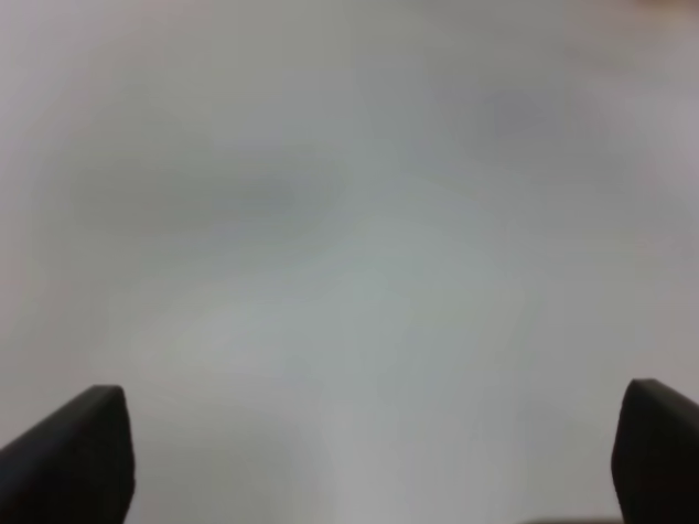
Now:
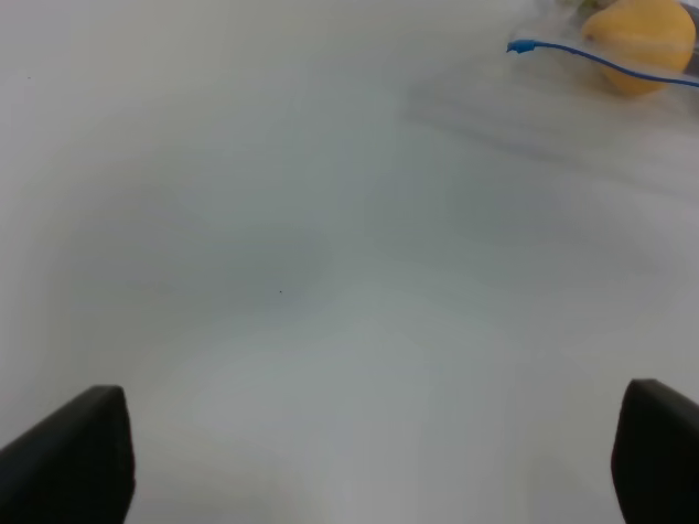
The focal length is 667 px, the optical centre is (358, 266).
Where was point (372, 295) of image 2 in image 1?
[374, 248]
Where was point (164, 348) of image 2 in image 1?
[159, 303]
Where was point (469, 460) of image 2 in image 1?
[472, 420]
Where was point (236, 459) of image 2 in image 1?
[235, 418]
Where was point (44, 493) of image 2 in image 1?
on the gripper
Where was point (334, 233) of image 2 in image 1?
[335, 182]
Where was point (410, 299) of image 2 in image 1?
[414, 253]
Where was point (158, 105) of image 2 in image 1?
[147, 42]
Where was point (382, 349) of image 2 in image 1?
[384, 305]
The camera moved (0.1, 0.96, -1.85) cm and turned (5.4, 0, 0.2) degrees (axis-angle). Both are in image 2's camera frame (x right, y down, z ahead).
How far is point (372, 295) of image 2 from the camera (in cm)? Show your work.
Match in image 1: (374, 248)
Lens distortion: small
Corrected for the turn = (374, 248) rotated by (-5.4, 0, -0.2) degrees = (374, 311)
Shift in y = 311 − 295 = 16 px
Pixels from centre = 311 − 266 = 45 px
Depth = (focal length × move down − pixels from centre × move ahead) ÷ shift = (667 × 0.96 − 45 × (-1.85)) ÷ 16 = (640.32 − (-83.25)) ÷ 16 = 723.57 ÷ 16 = 45.2 cm
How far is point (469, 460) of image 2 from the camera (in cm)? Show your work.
Match in image 1: (472, 420)
Lens distortion: small
Corrected for the turn = (472, 420) rotated by (-5.4, 0, -0.2) degrees = (476, 487)
Shift in y = 487 − 460 = 27 px
Pixels from centre = 487 − 266 = 221 px
Depth = (focal length × move down − pixels from centre × move ahead) ÷ shift = (667 × 0.96 − 221 × (-1.85)) ÷ 27 = (640.32 − (-408.85)) ÷ 27 = 1049.17 ÷ 27 = 38.9 cm
